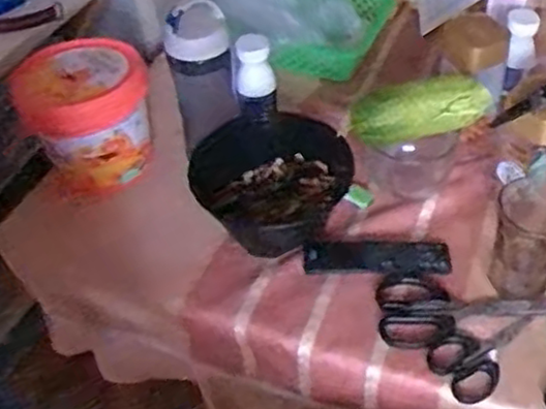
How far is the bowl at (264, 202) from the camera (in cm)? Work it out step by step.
Edges: (331, 127), (227, 231)
True size: about 16.0 cm
Size in the image = sqrt((331 - 227)^2 + (231 - 127)^2) = 147 px
Focal length: about 710 px
Depth = focal length * true size / size in the image = 710 * 16.0 / 147 = 77.3 cm
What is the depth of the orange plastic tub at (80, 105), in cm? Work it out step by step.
Edges: (80, 38), (80, 192)
True size: about 17.5 cm
Size in the image = 192 - 38 = 154 px
Depth = focal length * true size / size in the image = 710 * 17.5 / 154 = 80.7 cm
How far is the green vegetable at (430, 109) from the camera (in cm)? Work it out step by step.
Edges: (350, 123), (491, 94)
True size: about 15.1 cm
Size in the image = sqrt((491 - 350)^2 + (123 - 94)^2) = 144 px
Depth = focal length * true size / size in the image = 710 * 15.1 / 144 = 74.5 cm
